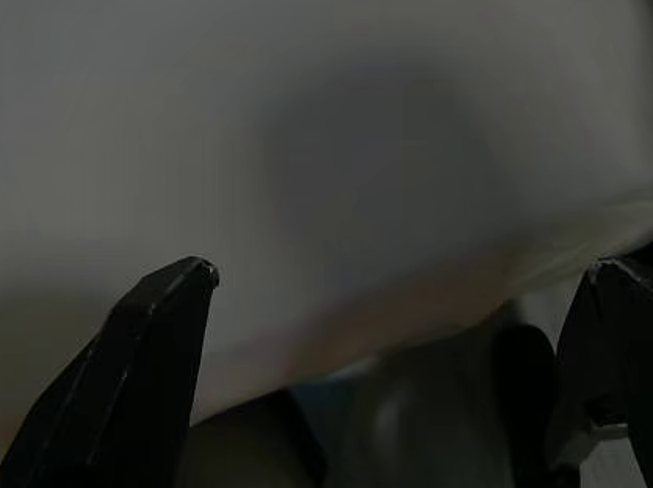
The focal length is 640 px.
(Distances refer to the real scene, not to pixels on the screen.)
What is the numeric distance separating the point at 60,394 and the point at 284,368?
17.4 cm

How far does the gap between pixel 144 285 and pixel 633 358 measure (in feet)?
0.238

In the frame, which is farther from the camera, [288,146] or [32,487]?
[288,146]

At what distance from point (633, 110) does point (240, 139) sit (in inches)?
6.40

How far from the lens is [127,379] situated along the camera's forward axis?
0.076 metres

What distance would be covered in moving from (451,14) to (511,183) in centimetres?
7.5

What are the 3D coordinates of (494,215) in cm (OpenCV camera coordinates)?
(6.6, -1.2, 24.9)

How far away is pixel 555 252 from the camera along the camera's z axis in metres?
0.269

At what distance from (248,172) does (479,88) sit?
3.89 inches

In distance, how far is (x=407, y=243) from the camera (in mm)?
243

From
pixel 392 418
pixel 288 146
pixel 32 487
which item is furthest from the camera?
pixel 392 418

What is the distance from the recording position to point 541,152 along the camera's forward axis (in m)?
0.252

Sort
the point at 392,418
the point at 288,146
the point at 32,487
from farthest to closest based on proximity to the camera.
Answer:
the point at 392,418 > the point at 288,146 > the point at 32,487

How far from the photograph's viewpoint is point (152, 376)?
82 mm

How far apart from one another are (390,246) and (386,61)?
0.074 m

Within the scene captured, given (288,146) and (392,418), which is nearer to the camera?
(288,146)

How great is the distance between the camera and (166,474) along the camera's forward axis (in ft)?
0.282

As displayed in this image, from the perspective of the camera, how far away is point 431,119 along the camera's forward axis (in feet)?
0.812

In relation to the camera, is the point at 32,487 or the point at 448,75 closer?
the point at 32,487

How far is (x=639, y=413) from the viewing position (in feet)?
0.296

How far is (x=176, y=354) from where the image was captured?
3.57 inches

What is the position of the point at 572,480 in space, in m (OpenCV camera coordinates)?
(0.238, 0.229, 0.616)

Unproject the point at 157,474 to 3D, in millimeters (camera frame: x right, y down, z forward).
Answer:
(-21, 29, 82)
